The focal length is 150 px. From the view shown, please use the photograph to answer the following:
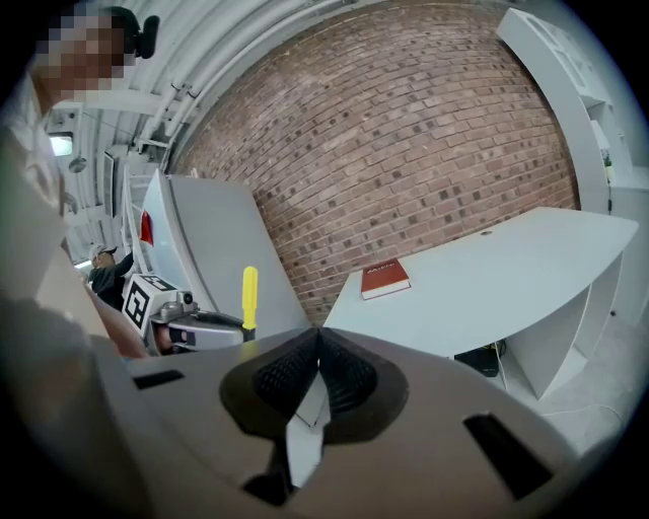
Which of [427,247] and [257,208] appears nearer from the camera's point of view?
[427,247]

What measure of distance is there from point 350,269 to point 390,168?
584 mm

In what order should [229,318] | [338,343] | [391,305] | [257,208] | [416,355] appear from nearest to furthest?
1. [416,355]
2. [338,343]
3. [229,318]
4. [391,305]
5. [257,208]

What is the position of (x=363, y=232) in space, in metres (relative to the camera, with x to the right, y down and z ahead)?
(0.220, -0.118, 0.805)

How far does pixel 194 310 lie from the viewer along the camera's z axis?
200mm

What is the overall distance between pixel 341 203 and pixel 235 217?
22.39 inches

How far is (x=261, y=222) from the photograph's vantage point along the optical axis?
0.920 metres

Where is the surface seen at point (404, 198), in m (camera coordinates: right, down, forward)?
(0.406, -0.282, 0.690)

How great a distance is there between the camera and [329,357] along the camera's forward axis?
92mm

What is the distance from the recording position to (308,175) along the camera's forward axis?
821 millimetres

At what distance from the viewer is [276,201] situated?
36.72 inches

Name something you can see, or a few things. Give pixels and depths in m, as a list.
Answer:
- screwdriver (248, 289): 0.191 m

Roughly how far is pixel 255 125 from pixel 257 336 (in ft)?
4.294

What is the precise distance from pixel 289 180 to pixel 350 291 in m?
0.721

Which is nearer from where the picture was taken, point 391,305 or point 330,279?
point 391,305

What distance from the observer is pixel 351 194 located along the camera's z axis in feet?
2.535

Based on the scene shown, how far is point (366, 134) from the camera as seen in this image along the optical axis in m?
0.660

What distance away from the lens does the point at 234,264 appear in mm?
652
